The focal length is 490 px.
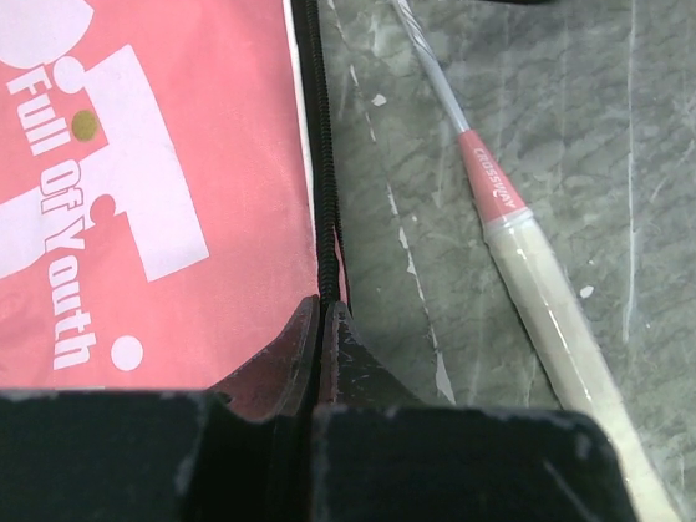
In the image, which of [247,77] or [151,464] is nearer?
[151,464]

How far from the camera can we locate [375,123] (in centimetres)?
23.9

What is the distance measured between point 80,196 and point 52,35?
0.072m

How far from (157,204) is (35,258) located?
0.052m

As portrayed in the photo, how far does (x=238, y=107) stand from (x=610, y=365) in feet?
0.714

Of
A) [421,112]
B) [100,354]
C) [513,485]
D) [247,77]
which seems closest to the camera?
[513,485]

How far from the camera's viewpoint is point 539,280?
223 millimetres

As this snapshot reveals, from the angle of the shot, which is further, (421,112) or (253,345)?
(421,112)

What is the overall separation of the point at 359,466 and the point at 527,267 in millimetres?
207

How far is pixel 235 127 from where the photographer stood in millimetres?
204

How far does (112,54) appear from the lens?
0.667 ft

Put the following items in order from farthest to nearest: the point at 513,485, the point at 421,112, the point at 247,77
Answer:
the point at 421,112, the point at 247,77, the point at 513,485

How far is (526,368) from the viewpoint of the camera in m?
0.237

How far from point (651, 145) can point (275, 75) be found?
20.4cm

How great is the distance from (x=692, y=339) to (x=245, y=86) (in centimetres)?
25.7

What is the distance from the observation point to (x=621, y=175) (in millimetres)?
257

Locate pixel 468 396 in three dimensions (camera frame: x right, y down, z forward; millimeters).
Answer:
(57, 64, 232)

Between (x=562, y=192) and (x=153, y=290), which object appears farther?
(x=562, y=192)

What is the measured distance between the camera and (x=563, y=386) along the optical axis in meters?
0.218

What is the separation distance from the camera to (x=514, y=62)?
0.254 metres

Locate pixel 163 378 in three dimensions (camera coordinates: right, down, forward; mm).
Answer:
(-71, 45, 189)

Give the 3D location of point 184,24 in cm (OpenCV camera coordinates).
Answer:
(-7.1, -10.3, 20.8)

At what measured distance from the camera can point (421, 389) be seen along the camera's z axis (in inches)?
9.00
